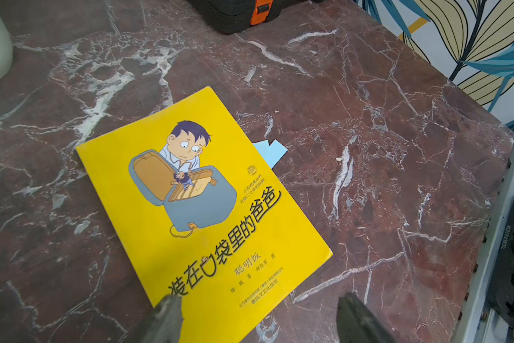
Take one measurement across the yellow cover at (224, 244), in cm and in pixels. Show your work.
Real size: about 20.9 cm
Edge pixels: (159, 112), (262, 319)
Size in the image = sqrt((262 - 159)^2 + (319 - 112)^2) = 231 px
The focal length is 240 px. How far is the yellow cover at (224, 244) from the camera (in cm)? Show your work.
Distance from the camera = focal length * real size / size in the image = 240 * 20.9 / 231 = 21.7 cm
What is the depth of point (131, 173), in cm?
22.7
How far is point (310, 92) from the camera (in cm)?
36.5
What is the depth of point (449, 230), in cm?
31.1
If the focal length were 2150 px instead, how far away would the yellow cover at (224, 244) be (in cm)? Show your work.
Distance from the camera = focal length * real size / size in the image = 2150 * 20.9 / 231 = 194.5 cm
